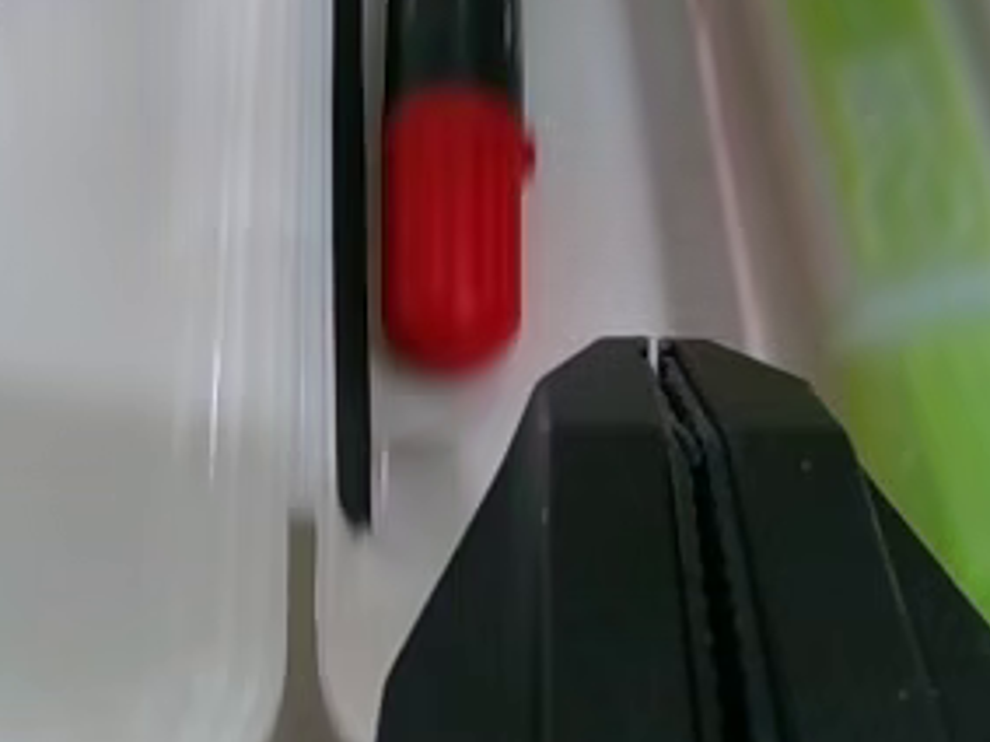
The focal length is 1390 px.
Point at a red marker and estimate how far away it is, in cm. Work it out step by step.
Location: (460, 145)
Endpoints: (390, 8), (519, 8)
Size in pixels = 519 - 390 = 129 px
Actual size ≈ 1.6 cm
Distance = focal length × actual size / size in pixels = 1390 × 1.6 / 129 = 17.2 cm
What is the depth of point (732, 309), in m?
0.160
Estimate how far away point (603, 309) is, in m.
0.162
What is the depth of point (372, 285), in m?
0.164
